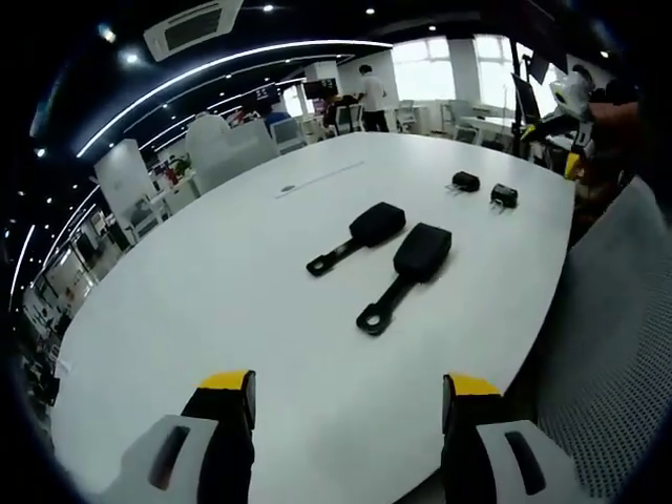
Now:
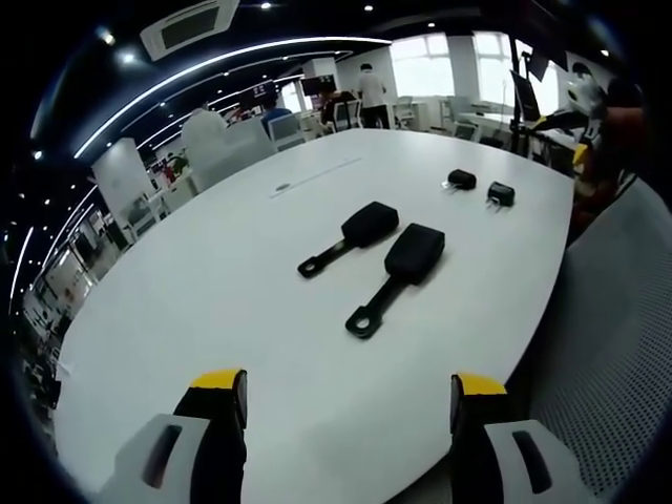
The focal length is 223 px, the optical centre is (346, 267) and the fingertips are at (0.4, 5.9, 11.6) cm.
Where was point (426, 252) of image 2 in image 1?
[434, 251]
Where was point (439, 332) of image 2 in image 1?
[446, 330]
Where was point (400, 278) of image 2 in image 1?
[408, 277]
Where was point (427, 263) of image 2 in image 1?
[435, 261]
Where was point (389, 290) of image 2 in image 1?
[398, 288]
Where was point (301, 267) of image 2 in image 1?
[310, 265]
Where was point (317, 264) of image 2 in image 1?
[326, 262]
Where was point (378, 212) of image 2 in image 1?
[385, 212]
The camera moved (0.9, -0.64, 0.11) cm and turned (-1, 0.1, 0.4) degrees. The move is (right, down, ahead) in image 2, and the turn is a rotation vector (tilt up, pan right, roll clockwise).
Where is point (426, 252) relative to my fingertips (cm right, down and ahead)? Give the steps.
Match in image 1: (434, 251)
Lens distortion: small
Without the rotation = (434, 251) rotated by (1, -0.1, -0.4) degrees = (434, 246)
Parallax in x = 434 - 426 = 8 px, too small to triangulate
Depth by eye ≈ 23.5 cm
Right of the camera ≈ 8.9 cm
Down from the camera ≈ -1.7 cm
From the fingertips = (right, down, depth) - fingertips = (8.9, -1.7, 23.5) - (0.4, 5.9, 11.6) = (8.5, -7.6, 11.9) cm
Between the fingers? no
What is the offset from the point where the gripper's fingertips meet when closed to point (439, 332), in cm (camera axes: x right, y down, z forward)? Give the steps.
Match in image 1: (446, 330)
Lens distortion: small
Without the rotation = (446, 330) rotated by (1, -0.1, -0.4) degrees = (445, 325)
Parallax in y = 325 - 332 = -7 px, too small to triangulate
Depth by eye ≈ 19.4 cm
Right of the camera ≈ 8.9 cm
Down from the camera ≈ 6.2 cm
From the fingertips = (right, down, depth) - fingertips = (8.9, 6.2, 19.4) - (0.4, 5.9, 11.6) = (8.5, 0.3, 7.8) cm
Between the fingers? no
